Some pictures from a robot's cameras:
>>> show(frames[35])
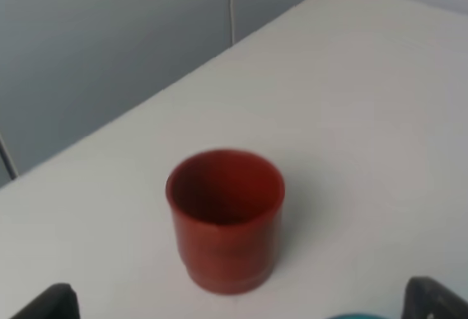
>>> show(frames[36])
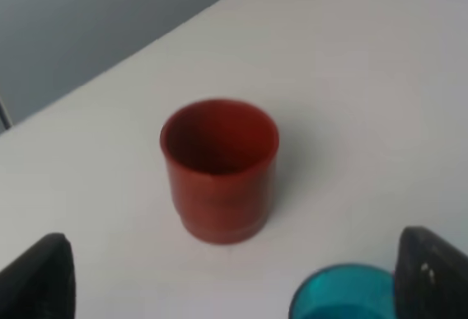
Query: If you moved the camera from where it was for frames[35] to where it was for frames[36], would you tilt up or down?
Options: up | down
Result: down
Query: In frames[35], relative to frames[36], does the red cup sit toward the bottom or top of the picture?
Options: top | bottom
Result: bottom
